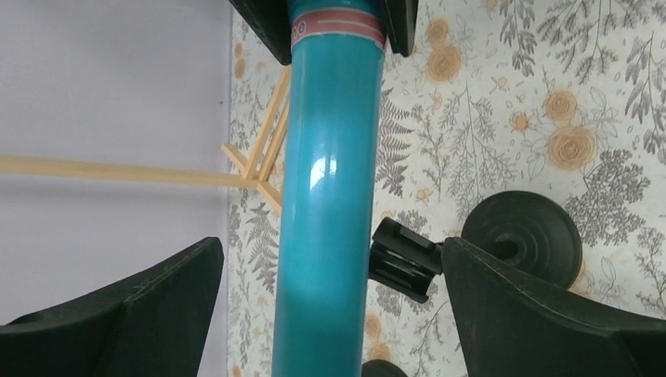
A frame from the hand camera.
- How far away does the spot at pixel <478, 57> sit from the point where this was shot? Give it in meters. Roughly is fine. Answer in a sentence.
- Measured from the camera, the spot at pixel <478, 57> is 0.43 m away.
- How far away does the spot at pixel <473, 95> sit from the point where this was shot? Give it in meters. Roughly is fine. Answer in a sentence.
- Measured from the camera, the spot at pixel <473, 95> is 0.43 m away.
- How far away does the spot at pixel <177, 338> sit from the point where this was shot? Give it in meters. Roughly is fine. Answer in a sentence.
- Measured from the camera, the spot at pixel <177, 338> is 0.11 m away.
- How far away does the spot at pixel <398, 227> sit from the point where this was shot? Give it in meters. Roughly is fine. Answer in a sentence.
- Measured from the camera, the spot at pixel <398, 227> is 0.25 m away.
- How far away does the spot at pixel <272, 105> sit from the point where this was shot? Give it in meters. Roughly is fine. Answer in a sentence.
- Measured from the camera, the spot at pixel <272, 105> is 0.62 m away.
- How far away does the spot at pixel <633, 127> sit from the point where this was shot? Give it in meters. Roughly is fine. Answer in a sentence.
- Measured from the camera, the spot at pixel <633, 127> is 0.33 m away.
